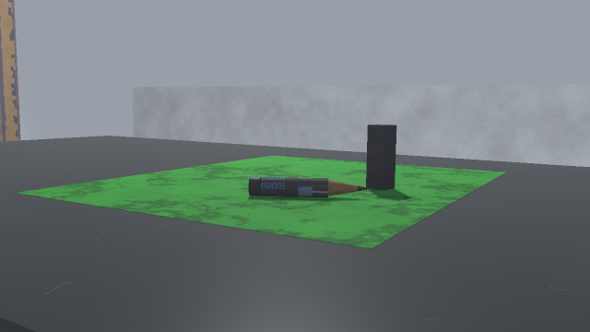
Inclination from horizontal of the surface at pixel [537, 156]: 90°
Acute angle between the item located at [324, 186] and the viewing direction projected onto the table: 87°
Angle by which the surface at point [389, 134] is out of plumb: 0°
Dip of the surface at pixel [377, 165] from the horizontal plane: 90°
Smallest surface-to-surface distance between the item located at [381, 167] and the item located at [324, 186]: 4.5 cm
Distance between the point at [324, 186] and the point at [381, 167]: 7.5 cm
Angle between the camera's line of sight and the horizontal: 7°
